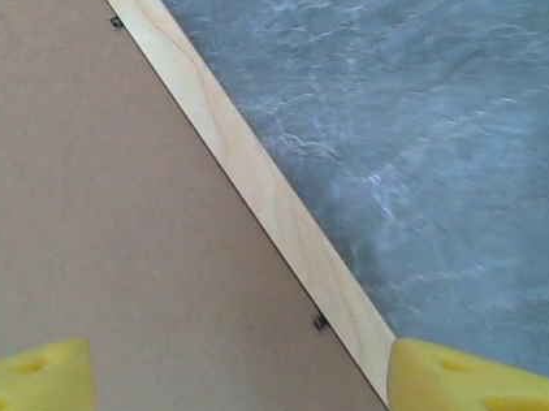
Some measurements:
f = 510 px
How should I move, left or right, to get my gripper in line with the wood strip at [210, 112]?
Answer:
left
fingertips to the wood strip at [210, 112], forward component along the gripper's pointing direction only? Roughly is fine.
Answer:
Roughly 0.11 metres ahead of the tips.
